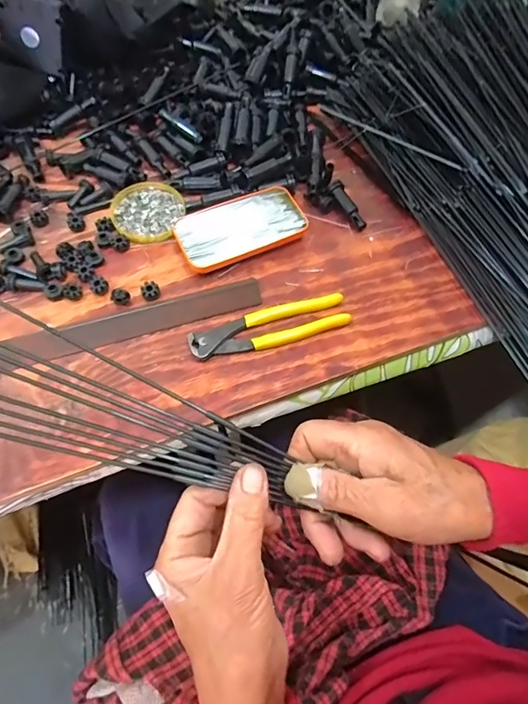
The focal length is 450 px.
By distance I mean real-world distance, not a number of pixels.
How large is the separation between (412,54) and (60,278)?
0.514 m

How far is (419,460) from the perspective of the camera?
0.257 metres

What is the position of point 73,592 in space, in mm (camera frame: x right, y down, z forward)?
(-409, 517, 958)

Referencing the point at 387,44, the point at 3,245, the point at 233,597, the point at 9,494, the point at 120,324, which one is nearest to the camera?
the point at 233,597

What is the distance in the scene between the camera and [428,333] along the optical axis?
0.472 m

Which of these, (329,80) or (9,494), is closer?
(9,494)

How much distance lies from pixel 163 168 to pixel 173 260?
0.460 feet

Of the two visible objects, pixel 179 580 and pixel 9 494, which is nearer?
pixel 179 580

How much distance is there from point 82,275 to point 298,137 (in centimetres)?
33.3

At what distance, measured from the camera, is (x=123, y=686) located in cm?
38.3

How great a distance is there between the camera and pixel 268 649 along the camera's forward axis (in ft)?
0.773

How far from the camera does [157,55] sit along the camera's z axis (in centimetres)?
65.5

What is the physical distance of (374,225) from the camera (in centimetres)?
54.5

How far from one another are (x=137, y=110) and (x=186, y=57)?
0.478 feet

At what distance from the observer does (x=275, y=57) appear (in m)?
0.627

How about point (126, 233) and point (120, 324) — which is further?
point (126, 233)

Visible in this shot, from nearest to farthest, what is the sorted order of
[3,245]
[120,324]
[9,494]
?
[9,494] < [120,324] < [3,245]

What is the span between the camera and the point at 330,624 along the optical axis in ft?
1.349

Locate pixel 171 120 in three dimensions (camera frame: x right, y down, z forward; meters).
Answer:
(-0.120, -0.300, 0.578)

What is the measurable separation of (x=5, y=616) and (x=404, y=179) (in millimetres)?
1194

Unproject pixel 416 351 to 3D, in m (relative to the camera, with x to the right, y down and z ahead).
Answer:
(0.163, -0.001, 0.474)

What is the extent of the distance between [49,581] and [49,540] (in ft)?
0.281

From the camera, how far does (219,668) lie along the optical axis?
229 millimetres
